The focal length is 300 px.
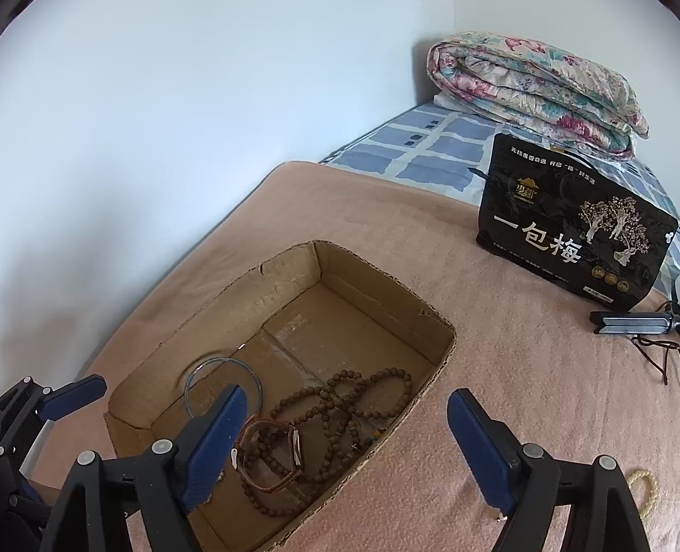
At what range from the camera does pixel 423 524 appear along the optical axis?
0.499 feet

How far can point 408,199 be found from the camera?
40.9 centimetres

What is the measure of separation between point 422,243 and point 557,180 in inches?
7.18

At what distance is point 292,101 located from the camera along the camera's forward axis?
0.46 meters

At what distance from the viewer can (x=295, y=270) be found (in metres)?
0.29

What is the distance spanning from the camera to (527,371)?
0.23 meters

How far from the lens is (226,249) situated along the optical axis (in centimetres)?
38.0

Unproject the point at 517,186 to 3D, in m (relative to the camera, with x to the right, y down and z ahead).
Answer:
(0.188, -0.101, 0.265)

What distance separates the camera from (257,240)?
386 millimetres

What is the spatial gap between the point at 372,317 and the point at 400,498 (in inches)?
6.51

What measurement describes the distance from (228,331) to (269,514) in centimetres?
16.5

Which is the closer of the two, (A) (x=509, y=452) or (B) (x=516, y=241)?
(A) (x=509, y=452)

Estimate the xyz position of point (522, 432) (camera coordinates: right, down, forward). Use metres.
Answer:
(0.157, 0.128, 0.188)

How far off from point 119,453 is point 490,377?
32.1 centimetres

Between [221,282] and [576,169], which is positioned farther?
[221,282]

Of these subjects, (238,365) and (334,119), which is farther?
(334,119)

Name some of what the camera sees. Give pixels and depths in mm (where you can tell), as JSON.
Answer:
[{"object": "black snack pouch", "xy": [576, 233], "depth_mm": 239}, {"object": "pale beaded bracelet", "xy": [642, 489]}]

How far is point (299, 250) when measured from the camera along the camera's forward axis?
276mm
